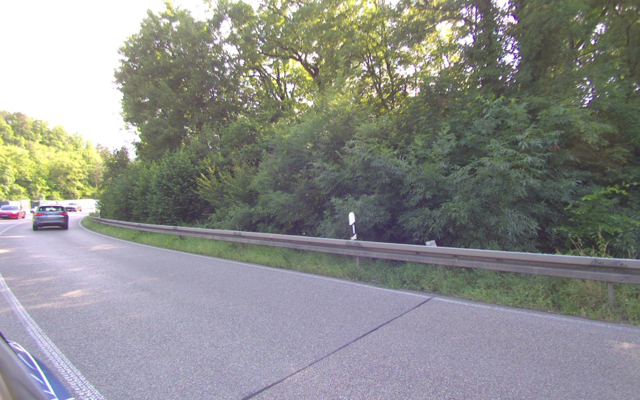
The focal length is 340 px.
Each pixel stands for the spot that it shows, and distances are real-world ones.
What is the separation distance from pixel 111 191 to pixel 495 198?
94.0ft

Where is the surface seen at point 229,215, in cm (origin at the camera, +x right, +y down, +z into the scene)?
(-341, 56, 1285)

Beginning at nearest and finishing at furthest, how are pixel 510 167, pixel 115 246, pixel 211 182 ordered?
pixel 510 167
pixel 115 246
pixel 211 182

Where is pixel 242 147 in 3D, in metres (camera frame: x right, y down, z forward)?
(-4.97, -3.25, 21.86)

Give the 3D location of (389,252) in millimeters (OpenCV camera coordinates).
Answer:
(1313, 973, 6534)

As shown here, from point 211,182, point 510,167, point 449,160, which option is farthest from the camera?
point 211,182

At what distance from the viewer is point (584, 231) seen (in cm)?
679

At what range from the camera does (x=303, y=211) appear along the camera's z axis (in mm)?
11982

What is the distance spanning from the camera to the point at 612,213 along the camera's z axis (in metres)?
6.71

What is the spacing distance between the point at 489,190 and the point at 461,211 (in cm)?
71

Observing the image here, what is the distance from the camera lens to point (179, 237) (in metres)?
12.4

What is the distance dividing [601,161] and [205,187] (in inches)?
600

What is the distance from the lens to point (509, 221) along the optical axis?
624cm

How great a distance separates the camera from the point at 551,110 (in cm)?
930

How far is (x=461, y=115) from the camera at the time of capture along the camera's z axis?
886 centimetres

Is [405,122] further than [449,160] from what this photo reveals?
Yes

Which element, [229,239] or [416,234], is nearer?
[416,234]

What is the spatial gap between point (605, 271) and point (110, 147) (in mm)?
34584

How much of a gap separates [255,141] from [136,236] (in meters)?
9.82

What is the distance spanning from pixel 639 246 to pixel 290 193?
28.1ft

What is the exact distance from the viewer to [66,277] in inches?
272

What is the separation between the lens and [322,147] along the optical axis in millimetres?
10587

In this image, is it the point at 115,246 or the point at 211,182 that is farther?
the point at 211,182
